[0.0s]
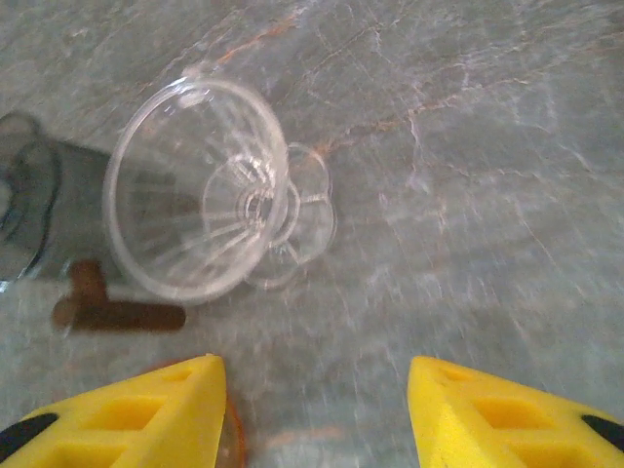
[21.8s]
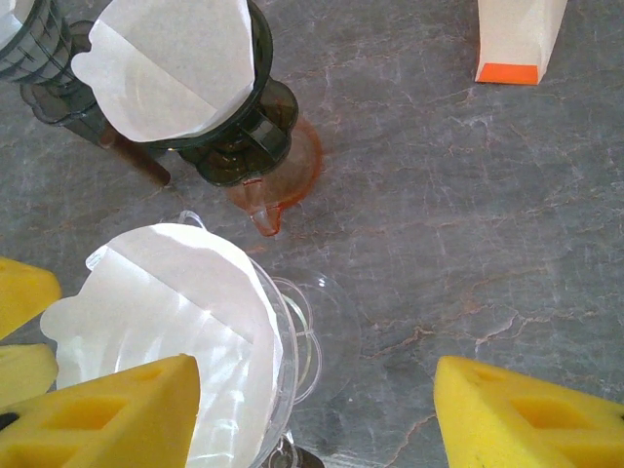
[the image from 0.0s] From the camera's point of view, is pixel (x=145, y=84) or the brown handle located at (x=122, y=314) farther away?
Pixel (x=145, y=84).
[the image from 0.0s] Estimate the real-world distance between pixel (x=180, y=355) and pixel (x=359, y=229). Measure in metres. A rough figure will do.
Roughly 0.16 m.
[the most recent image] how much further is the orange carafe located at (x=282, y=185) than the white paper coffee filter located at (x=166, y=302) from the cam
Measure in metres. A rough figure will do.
Roughly 0.18 m.
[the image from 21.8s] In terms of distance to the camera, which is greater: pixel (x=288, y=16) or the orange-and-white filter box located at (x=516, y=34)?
Pixel (x=288, y=16).
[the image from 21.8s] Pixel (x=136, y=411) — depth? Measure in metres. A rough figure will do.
Roughly 0.06 m.
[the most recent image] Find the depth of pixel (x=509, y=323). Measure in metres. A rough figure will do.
Roughly 0.30 m.
